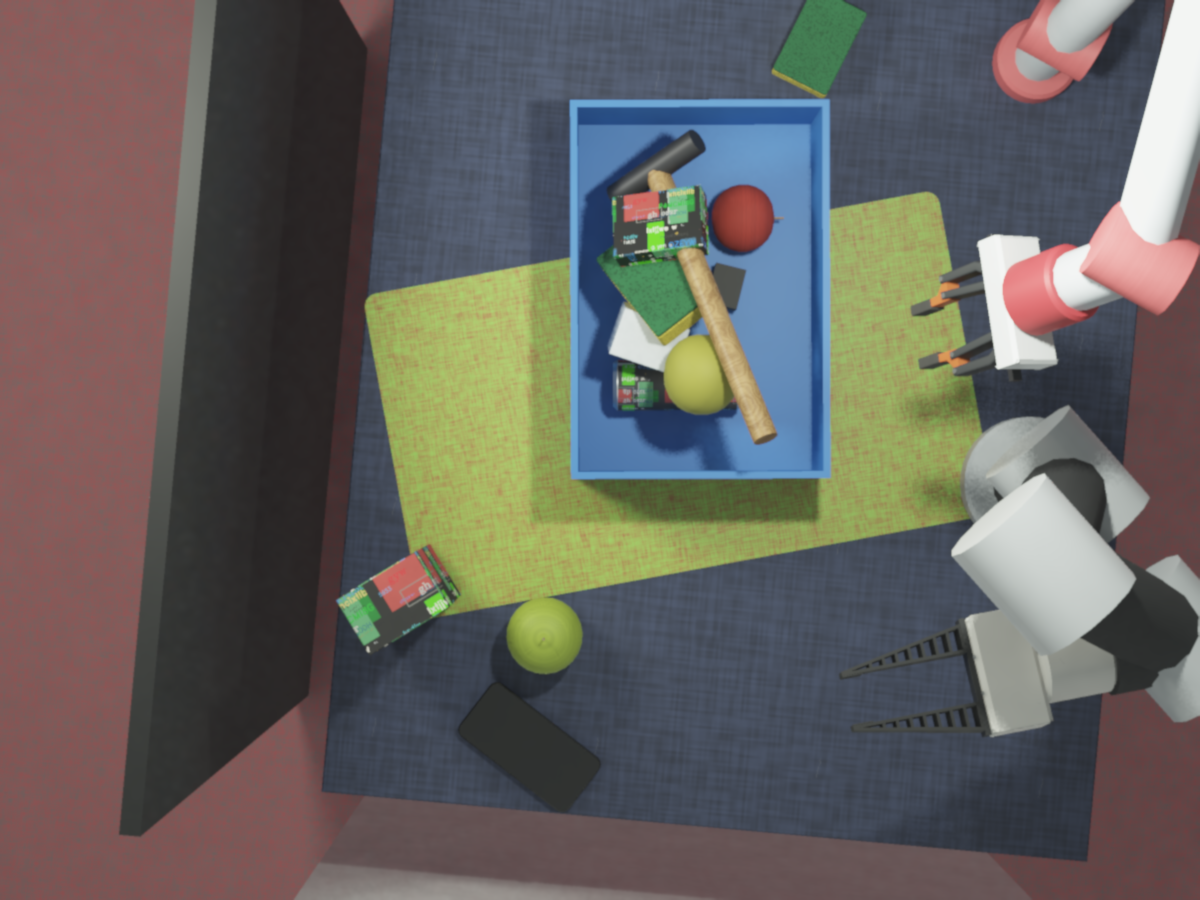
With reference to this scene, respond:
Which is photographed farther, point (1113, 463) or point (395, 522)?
point (395, 522)

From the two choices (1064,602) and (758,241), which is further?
(758,241)

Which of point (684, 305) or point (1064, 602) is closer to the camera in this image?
point (1064, 602)

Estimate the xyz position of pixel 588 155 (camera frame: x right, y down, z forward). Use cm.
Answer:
(-1.2, -31.2, 221.1)

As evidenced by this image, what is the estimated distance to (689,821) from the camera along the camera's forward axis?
221.4 cm

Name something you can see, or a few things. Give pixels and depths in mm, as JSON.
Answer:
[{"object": "box", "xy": [659, 225], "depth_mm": 2083}]

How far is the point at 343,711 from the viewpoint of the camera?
7.265ft

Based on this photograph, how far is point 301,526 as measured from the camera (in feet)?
9.302

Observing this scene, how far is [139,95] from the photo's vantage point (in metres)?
3.073

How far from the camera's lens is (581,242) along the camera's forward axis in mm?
2211

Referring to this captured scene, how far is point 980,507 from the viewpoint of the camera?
217.9cm

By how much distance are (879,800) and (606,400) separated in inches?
20.23

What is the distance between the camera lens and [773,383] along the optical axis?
221.1 centimetres

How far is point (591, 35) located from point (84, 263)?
1.152 m

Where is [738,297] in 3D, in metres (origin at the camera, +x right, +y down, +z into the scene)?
(0.145, -0.160, 2.183)

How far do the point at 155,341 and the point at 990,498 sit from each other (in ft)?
4.608

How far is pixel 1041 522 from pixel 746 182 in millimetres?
622

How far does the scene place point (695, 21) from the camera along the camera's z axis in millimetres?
2215
